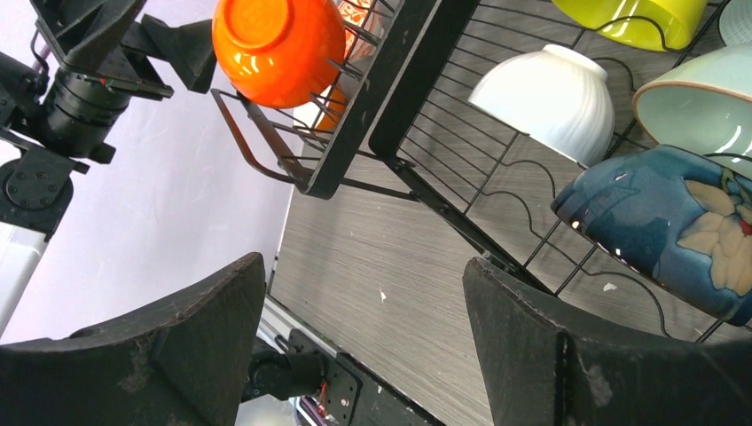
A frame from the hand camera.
Quick sanity check: is the white bowl @ 541,92 closer than 90mm to the end effector tips?
Answer:
no
which way to nudge the arm for the yellow bowl @ 633,31, left or right
Answer:
With respect to the fingers, the yellow bowl @ 633,31 is located on the right.
how much further does the gripper need to advance to be level with the yellow bowl @ 633,31
A rough figure will do.
Answer:
Depth-wise, along the approach, the yellow bowl @ 633,31 lies in front of the fingers by 241mm.
